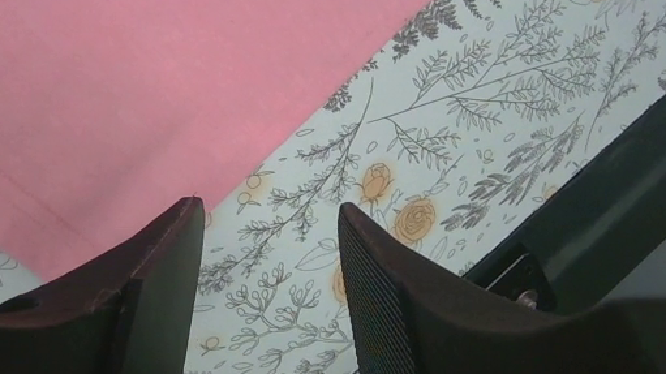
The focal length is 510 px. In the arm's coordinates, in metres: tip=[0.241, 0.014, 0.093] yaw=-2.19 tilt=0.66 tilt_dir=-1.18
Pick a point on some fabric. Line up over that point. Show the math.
Fabric: at (112, 14)
Where the gripper would land: (197, 133)
Gap right in the picture ≈ -0.030 m
Gap up in the picture ≈ 0.051 m
Picture right, in the arm's axes = (cos(yaw), sin(yaw)) = (cos(-2.19), sin(-2.19)) = (-0.580, -0.814)
Picture up, in the arm's axes = (-sin(yaw), cos(yaw)) = (0.814, -0.580)
Move = gap right · picture right + gap up · picture up = -0.030 · (-0.580, -0.814) + 0.051 · (0.814, -0.580) = (0.059, -0.005) m
New position = tip + move = (0.241, 0.014) + (0.059, -0.005) = (0.300, 0.009) m
Length of the move = √(0.059² + (-0.005)²) = 0.059 m
Lined up before moving (within 0.02 m)? 0.059 ≥ 0.02, so no
